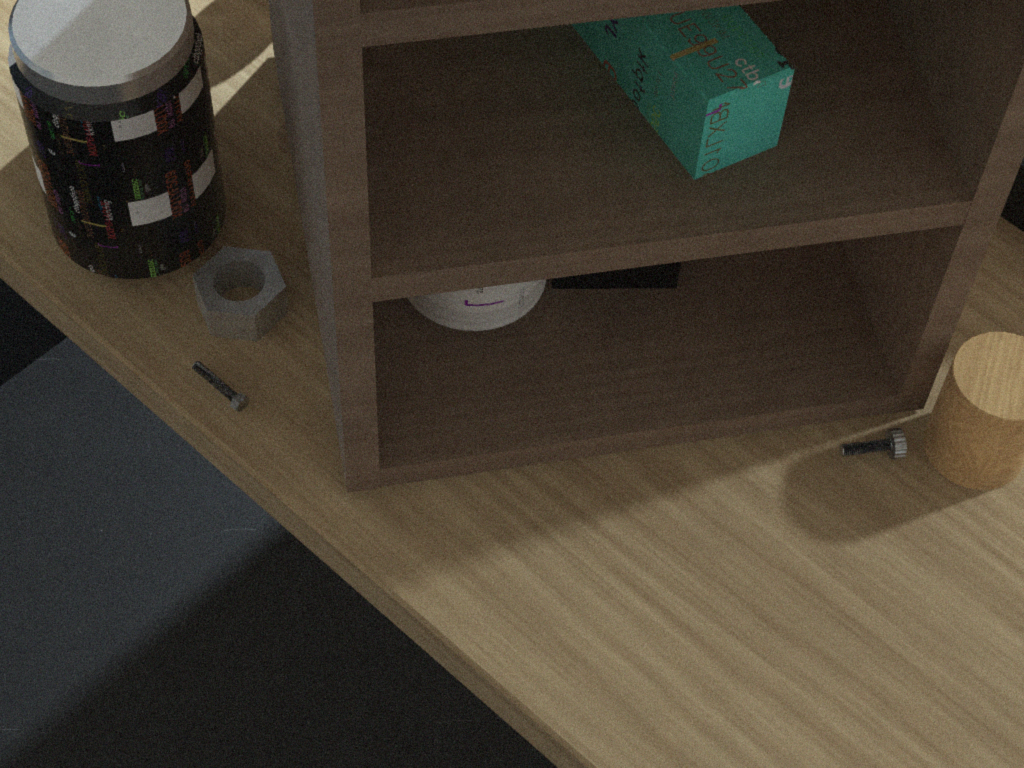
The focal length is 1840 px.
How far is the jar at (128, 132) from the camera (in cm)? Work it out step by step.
Actual size ≈ 8.2 cm
Edges: (30, 146), (214, 120)
Size in the image = √((214 - 30)² + (146 - 120)²) = 186 px
Depth = focal length × actual size / size in the image = 1840 × 8.2 / 186 = 81.1 cm
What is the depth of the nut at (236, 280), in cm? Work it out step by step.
Actual size ≈ 4.7 cm
Edges: (223, 248), (259, 339)
Size in the image = √((259 - 223)² + (339 - 248)²) = 98 px
Depth = focal length × actual size / size in the image = 1840 × 4.7 / 98 = 88.2 cm
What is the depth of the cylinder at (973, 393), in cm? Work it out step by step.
Actual size ≈ 7.1 cm
Edges: (973, 337), (973, 488)
Size in the image = 488 - 337 = 151 px
Depth = focal length × actual size / size in the image = 1840 × 7.1 / 151 = 86.5 cm
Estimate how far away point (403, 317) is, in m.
0.854
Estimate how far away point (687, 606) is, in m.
0.793
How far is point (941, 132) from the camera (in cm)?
74.8
